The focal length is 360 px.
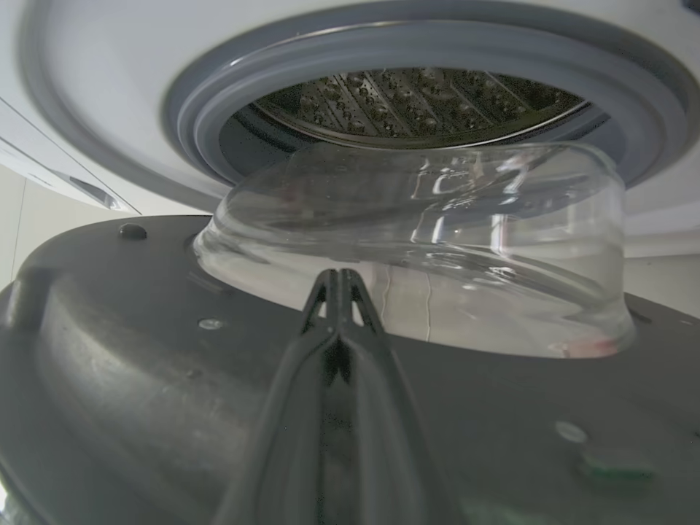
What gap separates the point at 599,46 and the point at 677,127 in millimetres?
95

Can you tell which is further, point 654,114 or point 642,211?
point 642,211

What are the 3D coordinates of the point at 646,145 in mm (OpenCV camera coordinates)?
(176, -70, 216)

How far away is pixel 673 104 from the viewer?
177 millimetres

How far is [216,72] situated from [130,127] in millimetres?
89

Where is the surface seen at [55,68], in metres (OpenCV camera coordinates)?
(-0.131, -0.086, 0.150)

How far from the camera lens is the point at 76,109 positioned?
187 mm

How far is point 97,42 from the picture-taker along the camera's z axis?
0.136m

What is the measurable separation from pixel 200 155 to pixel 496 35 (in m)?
0.198

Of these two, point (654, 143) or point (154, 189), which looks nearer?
point (654, 143)

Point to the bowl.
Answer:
(424, 219)

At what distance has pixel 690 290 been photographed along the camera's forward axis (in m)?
0.491

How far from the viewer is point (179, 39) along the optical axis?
13.8 cm

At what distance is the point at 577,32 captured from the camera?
138 millimetres

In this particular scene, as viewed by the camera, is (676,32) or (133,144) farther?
(133,144)

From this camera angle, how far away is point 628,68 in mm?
155

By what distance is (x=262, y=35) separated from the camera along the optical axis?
0.459 ft

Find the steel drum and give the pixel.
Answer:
[416,103]

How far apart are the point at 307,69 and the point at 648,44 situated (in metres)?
0.138
